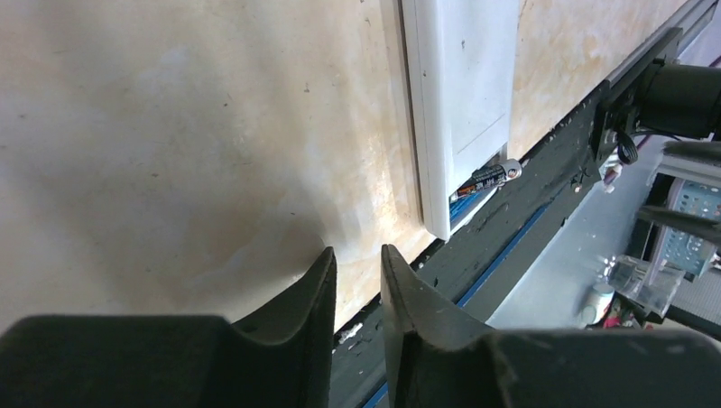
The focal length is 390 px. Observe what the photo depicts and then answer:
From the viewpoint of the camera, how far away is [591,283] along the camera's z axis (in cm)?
61.7

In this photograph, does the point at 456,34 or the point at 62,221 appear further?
the point at 456,34

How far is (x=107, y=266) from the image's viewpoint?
94 mm

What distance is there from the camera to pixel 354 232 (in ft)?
0.517

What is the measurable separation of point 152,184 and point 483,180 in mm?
141

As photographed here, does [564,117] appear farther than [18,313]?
Yes

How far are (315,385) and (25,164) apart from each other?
7.4 cm

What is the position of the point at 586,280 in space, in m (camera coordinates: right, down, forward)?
(0.331, 0.112, 0.567)

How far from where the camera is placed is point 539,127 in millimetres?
256

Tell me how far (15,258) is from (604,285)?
0.748 m

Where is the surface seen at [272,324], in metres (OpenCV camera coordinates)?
(-0.017, 0.024, 0.076)

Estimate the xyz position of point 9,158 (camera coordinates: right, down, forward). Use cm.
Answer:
(-6.8, -0.9, 7.4)

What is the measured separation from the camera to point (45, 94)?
2.93 inches

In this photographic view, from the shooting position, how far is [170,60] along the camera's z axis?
8.8 cm

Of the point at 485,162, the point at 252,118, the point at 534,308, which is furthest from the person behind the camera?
the point at 534,308

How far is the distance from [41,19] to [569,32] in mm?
258

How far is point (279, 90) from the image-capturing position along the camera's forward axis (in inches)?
4.35

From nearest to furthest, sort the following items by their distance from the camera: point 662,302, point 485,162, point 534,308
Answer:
point 485,162 → point 534,308 → point 662,302

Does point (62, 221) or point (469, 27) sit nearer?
point (62, 221)

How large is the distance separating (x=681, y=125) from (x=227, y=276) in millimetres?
409

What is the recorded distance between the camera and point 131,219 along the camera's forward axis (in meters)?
0.094

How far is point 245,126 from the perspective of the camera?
0.107 metres

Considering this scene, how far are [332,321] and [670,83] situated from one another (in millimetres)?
384
